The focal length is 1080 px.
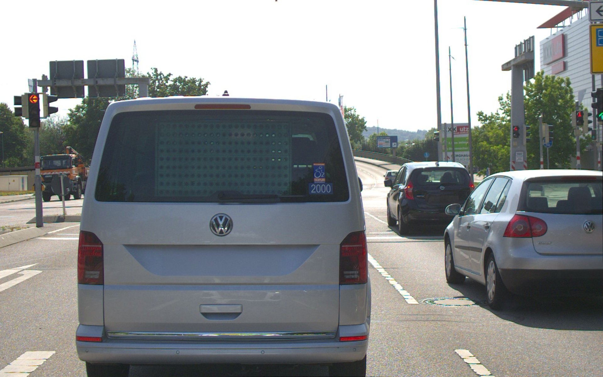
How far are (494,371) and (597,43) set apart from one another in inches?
746

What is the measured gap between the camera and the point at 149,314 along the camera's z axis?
6.24 meters

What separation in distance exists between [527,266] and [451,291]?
2747 millimetres

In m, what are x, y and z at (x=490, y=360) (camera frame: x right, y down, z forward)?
(1.50, 1.37, 8.44)

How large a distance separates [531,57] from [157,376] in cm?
4072

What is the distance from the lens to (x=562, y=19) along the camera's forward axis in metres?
26.0

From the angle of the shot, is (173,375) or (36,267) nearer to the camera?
(173,375)

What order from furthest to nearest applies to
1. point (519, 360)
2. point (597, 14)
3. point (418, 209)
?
point (597, 14), point (418, 209), point (519, 360)

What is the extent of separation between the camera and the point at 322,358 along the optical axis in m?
6.16

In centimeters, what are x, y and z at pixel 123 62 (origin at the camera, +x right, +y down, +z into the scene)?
(-853, -587, 5204)

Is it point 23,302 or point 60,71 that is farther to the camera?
point 60,71

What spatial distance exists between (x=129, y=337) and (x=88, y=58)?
4763 cm

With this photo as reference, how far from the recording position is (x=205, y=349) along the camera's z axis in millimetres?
6219

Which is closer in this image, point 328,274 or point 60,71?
point 328,274

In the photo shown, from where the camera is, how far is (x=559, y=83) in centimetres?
7279

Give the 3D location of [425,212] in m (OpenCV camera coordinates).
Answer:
(2.57, 0.57, 21.92)

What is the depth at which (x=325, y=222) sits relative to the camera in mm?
6252

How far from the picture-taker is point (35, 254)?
60.4ft

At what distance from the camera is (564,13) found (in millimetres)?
26058

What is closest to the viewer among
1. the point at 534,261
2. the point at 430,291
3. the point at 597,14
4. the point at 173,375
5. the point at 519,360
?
the point at 173,375

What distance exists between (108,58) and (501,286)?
4297 centimetres

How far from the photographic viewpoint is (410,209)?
892 inches

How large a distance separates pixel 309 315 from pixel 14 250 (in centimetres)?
1340
